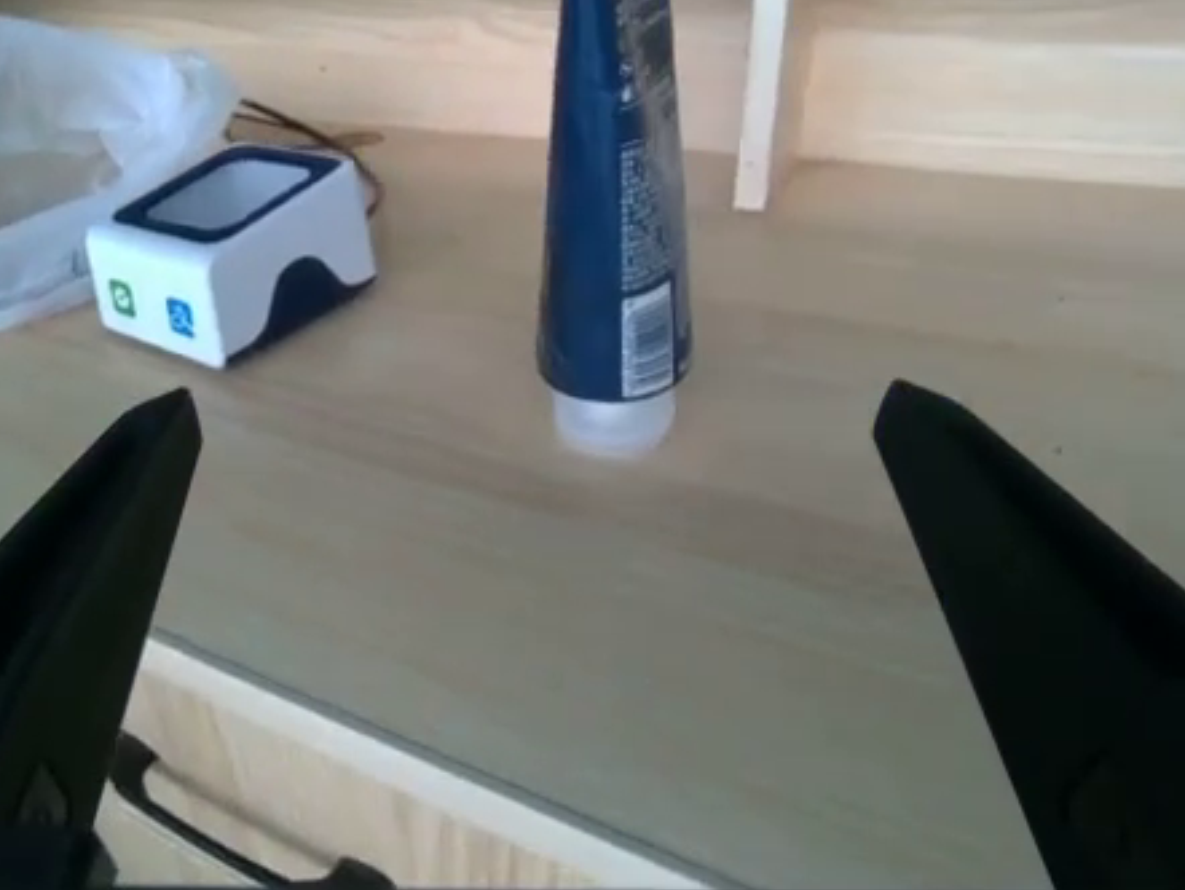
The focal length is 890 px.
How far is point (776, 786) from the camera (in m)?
0.23
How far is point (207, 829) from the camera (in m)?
0.35
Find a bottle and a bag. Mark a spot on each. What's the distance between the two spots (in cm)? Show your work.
Bottle: at (617, 293), depth ≈ 28.4 cm
Bag: at (81, 116), depth ≈ 64.0 cm
Offset in the image plane ≈ 38.2 cm
Depth offset = 64.0 − 28.4 = 35.6 cm
Straight-line distance = √(offset in the image plane² + depth offset²) = √(38.2² + 35.6²) = 52.2 cm
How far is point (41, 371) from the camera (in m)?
0.43
